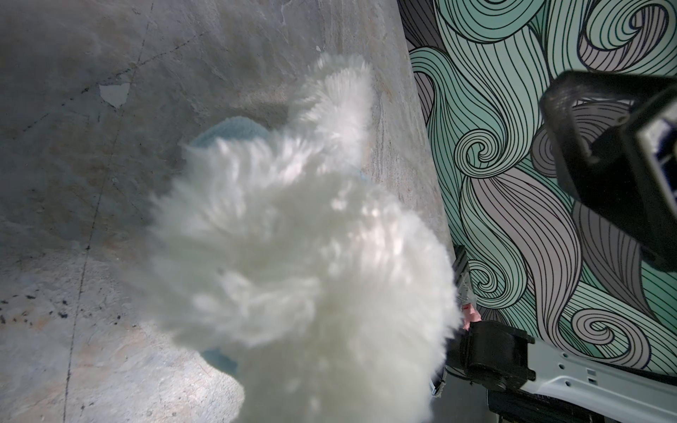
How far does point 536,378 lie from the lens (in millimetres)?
309

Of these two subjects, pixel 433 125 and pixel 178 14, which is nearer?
pixel 178 14

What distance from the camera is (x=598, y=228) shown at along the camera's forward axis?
0.503 metres

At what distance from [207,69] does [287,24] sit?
135 mm

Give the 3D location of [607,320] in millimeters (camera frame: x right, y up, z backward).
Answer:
(631, -219, -543)

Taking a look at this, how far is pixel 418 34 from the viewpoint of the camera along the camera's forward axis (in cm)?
58.8

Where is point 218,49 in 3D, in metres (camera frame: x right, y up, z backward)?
(-0.111, 0.151, -0.228)

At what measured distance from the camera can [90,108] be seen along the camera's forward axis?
0.162 metres

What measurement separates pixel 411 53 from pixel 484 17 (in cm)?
16.0

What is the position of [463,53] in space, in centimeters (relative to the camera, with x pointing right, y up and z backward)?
(30.0, 35.4, -54.7)

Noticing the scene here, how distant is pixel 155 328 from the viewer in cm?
17.4

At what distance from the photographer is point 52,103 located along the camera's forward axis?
150 millimetres

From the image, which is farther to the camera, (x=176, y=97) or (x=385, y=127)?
(x=385, y=127)

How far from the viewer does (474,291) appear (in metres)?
0.712

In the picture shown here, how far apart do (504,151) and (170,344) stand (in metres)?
0.692

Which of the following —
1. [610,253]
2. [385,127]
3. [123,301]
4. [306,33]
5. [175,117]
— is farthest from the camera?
[610,253]

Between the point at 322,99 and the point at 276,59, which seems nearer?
the point at 322,99

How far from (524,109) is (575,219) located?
25.2 cm

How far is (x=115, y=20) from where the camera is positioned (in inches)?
6.93

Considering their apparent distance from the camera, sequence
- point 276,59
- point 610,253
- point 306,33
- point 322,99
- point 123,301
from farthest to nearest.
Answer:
point 610,253 → point 306,33 → point 276,59 → point 123,301 → point 322,99

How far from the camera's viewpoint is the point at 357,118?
0.148 meters

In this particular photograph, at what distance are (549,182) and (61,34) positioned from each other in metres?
0.760

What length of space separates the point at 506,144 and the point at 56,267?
0.728m
